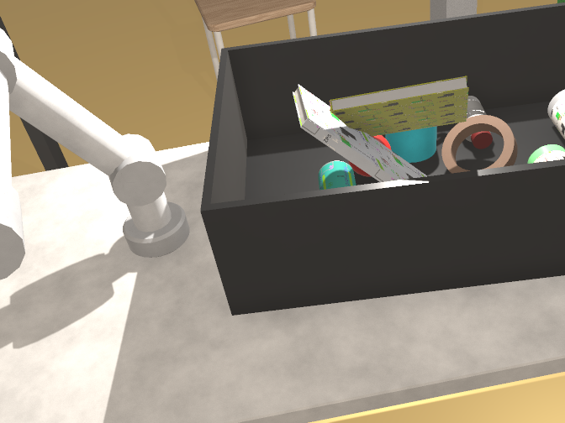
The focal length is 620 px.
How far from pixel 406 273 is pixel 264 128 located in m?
0.427

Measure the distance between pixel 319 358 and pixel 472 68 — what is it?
1.831 feet

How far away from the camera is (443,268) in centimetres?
72.4

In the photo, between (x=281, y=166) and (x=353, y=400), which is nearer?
(x=353, y=400)

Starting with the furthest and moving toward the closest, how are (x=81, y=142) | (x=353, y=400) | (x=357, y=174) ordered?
(x=357, y=174), (x=81, y=142), (x=353, y=400)

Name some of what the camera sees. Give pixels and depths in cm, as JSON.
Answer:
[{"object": "book", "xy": [351, 140], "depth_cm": 74.1}]

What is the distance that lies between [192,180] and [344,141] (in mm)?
364

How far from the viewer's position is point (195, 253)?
86.8 centimetres

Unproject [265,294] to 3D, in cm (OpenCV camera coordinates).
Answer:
(-2.1, 10.0, 74.5)

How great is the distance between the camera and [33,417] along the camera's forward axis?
0.698m

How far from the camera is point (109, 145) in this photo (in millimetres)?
771

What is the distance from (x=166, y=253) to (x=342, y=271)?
27.4 centimetres

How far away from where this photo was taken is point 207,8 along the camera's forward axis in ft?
8.202

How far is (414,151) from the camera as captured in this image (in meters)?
0.937

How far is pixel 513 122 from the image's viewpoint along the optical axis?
993mm

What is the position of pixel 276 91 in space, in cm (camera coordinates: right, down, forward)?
(-1.0, -19.5, 100.8)

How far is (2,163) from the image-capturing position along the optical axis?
58.4cm
